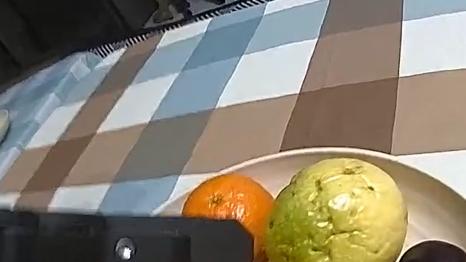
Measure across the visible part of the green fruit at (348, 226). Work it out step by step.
Real size: about 4.9 cm
Endpoints: (273, 209), (405, 239)
Size in pixels = sqrt((405 - 273)^2 + (239 - 209)^2) = 135 px
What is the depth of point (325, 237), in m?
0.151
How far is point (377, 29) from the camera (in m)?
0.294
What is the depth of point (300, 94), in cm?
28.5
